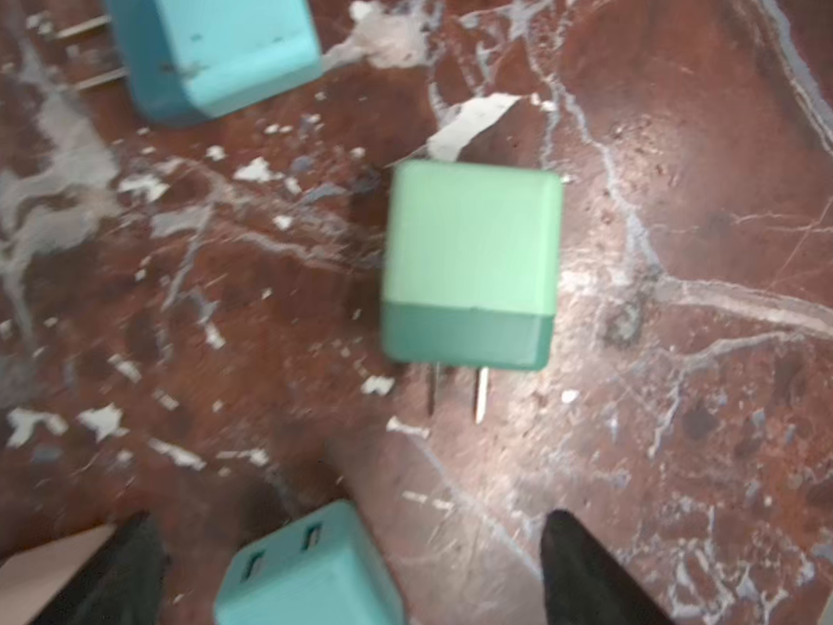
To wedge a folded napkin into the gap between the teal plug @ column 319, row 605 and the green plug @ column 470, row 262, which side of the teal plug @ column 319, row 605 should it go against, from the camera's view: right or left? Right.
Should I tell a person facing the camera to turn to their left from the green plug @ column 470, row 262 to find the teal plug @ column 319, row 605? No.
